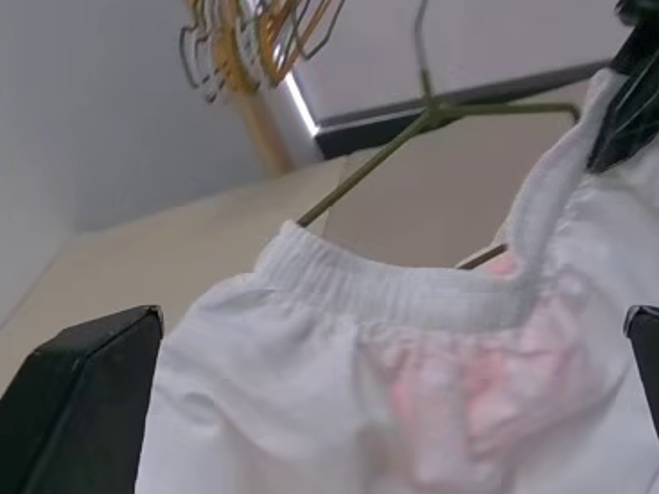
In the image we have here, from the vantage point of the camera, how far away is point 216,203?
85.9 centimetres

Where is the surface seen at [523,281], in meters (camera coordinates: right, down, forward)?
(0.082, 0.015, 0.301)

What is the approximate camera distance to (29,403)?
70 mm

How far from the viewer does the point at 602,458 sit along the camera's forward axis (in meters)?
0.298

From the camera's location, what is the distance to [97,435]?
0.075 metres

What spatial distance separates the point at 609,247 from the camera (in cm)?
30.6

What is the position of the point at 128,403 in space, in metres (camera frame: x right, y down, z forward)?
(-0.025, 0.020, 0.088)

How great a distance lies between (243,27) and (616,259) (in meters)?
0.494

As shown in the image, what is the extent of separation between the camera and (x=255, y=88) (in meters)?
0.694

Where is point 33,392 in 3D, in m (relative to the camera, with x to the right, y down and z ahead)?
(-0.030, 0.015, 0.072)

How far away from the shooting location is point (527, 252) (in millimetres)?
301

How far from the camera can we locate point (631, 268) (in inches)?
11.98

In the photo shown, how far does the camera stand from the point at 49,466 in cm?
6.5
